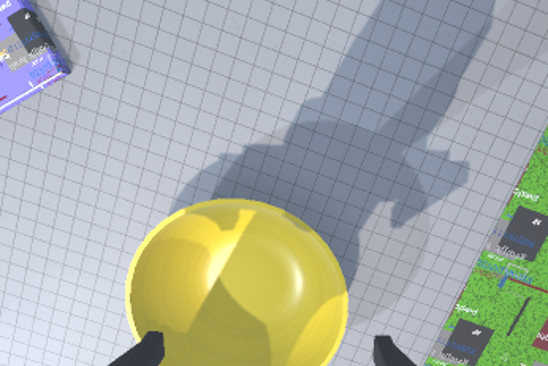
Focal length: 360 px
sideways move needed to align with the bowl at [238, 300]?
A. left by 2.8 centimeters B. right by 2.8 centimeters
A. left by 2.8 centimeters
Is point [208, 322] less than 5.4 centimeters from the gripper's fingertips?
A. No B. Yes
A. No
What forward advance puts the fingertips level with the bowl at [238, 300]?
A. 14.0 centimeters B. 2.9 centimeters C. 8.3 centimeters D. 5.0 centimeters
C. 8.3 centimeters
